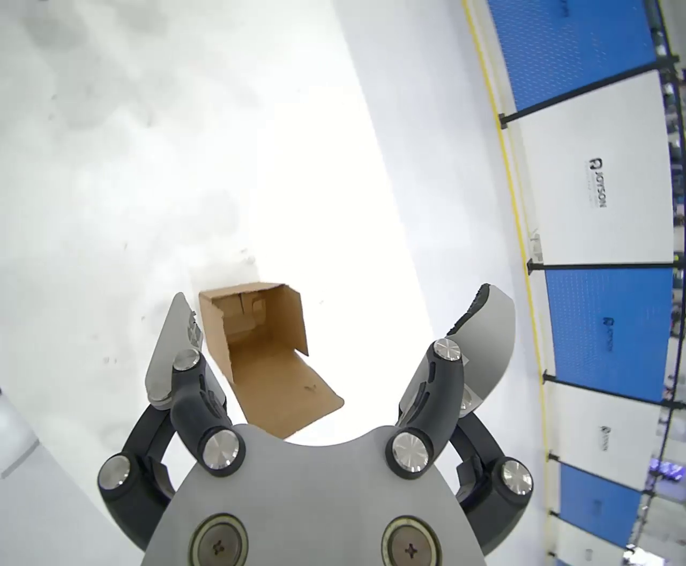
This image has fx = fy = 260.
The spot at pixel (480, 114) has a depth from the camera of 195.1 centimeters.
Between the spot at pixel (201, 389) and the carton located at (262, 343), the one closer to the camera is the spot at pixel (201, 389).
A string stretched from the carton located at (262, 343) to the spot at pixel (133, 233) would measure 19.2 centimeters.
The actual distance between the spot at pixel (575, 399) and the spot at pixel (288, 154) is close to 404.8 centimeters.
Between the spot at pixel (133, 233) and the spot at pixel (420, 62), the object deeper in the scene is the spot at pixel (420, 62).
